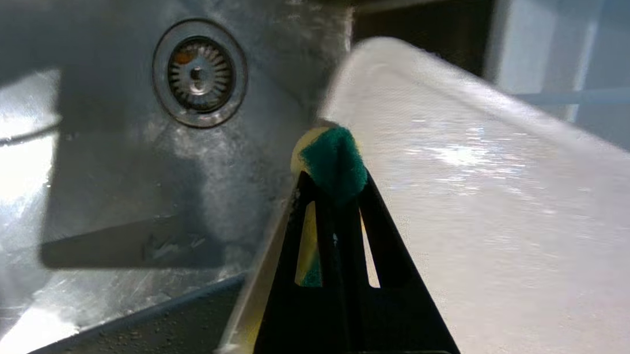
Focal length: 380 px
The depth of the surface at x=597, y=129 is 53.4 cm.
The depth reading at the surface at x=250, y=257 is 50.8 cm.
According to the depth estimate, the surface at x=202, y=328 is 44.2 cm from the camera.
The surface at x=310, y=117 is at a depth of 57.6 cm.
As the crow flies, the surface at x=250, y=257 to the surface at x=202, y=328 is 11.0 cm.
